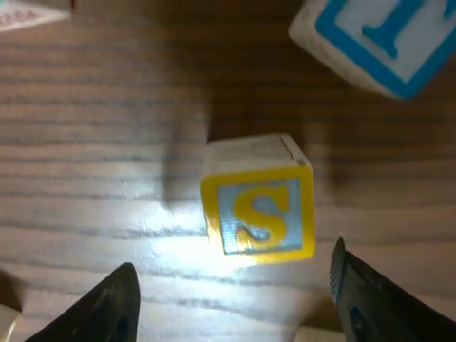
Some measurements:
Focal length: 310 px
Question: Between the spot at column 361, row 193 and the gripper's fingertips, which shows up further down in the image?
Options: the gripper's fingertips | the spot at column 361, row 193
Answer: the gripper's fingertips

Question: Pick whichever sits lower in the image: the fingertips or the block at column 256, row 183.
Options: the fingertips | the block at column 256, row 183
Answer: the fingertips

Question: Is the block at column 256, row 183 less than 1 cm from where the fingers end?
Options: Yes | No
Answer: No

